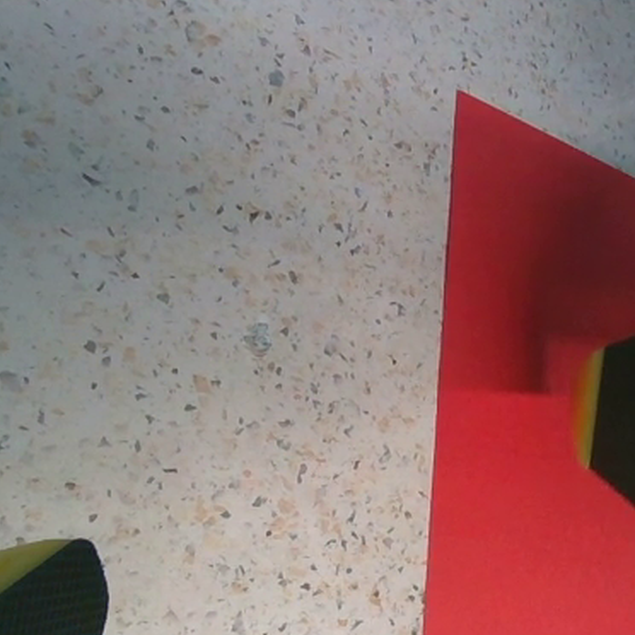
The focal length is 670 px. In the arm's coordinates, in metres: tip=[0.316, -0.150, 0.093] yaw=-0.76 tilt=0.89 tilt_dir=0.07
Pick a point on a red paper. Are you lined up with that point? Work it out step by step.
Red paper: at (555, 584)
Spot straight below the gripper: (195, 513)
Offset right in the picture ≈ 0.130 m
Offset up in the picture ≈ -0.034 m
Picture right, in the arm's axes = (cos(yaw), sin(yaw)) = (cos(-0.76), sin(-0.76)) = (0.725, -0.689)
Picture up, in the arm's axes = (-sin(yaw), cos(yaw)) = (0.689, 0.725)
Move = offset right × picture right + offset up × picture up = 0.130 × (0.725, -0.689) + (-0.034) × (0.689, 0.725) = (0.071, -0.114) m
New position = tip + move = (0.316, -0.150) + (0.071, -0.114) = (0.387, -0.264) m
Length of the move = √(0.071² + (-0.114)²) = 0.134 m
Lined up (within 0.02 m)? 0.134 ≥ 0.02, so no
